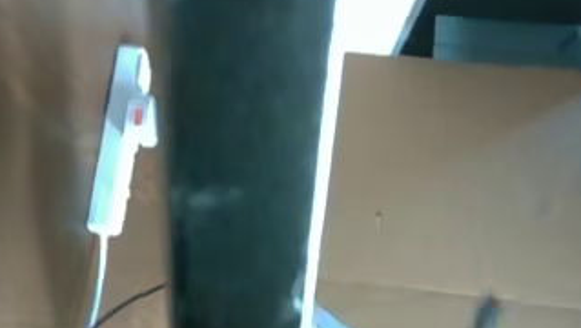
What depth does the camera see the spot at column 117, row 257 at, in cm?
71.9 centimeters.
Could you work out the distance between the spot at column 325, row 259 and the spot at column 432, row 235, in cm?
18.4 centimeters.
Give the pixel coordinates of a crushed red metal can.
No crushed red metal can in view.
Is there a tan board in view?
Yes.
